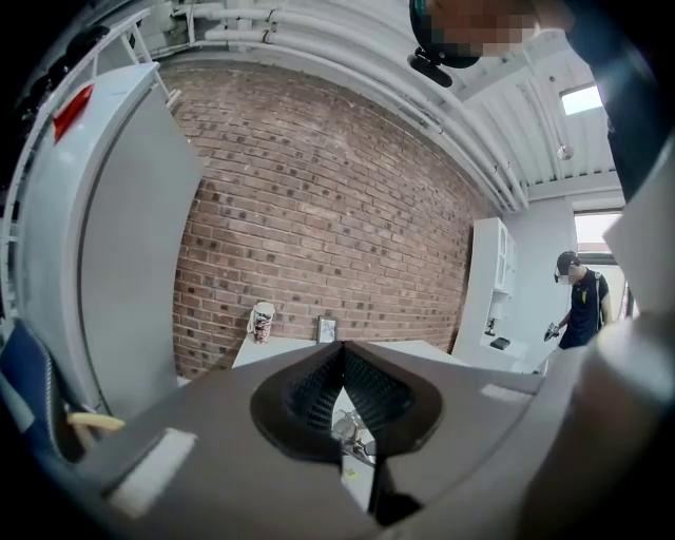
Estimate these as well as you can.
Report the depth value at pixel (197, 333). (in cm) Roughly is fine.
Roughly 61 centimetres

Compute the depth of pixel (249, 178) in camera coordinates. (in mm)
Roughly 663 millimetres

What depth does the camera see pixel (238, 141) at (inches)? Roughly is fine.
Roughly 24 inches

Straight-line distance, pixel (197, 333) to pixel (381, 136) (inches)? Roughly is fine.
Roughly 64 inches

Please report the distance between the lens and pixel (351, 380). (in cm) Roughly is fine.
Roughly 9 centimetres

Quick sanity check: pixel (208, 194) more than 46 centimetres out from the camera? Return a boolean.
True

